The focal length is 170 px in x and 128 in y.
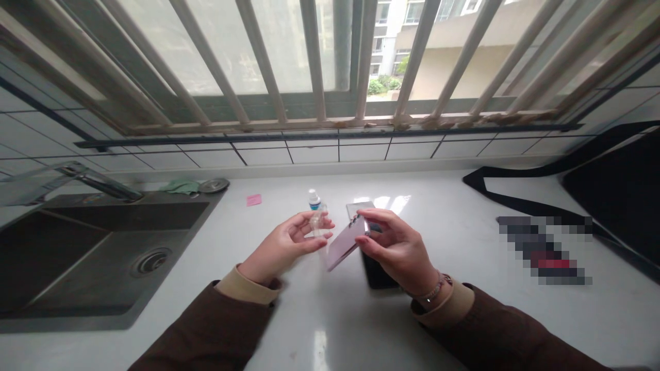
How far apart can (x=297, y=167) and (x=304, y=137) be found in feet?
0.46

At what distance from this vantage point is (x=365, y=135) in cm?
45.4

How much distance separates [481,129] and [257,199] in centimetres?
68.5

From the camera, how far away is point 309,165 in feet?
1.78

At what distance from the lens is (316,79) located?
35.2 centimetres

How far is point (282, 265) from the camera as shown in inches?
9.33

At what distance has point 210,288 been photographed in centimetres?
23.5

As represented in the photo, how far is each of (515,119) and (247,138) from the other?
0.71 meters

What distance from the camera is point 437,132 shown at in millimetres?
456

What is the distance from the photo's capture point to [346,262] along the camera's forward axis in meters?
0.34

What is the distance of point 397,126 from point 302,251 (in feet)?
1.45

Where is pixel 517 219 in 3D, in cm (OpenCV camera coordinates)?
(43.8, 10.7, 39.6)

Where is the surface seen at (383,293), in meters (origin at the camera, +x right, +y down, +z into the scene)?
(0.084, 0.247, 0.285)

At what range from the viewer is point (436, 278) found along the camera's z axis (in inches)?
8.87

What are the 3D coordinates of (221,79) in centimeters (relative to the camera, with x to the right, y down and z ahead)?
(-24.3, -30.6, 35.3)

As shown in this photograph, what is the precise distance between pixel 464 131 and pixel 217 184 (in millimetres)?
765

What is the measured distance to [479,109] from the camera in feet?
1.39
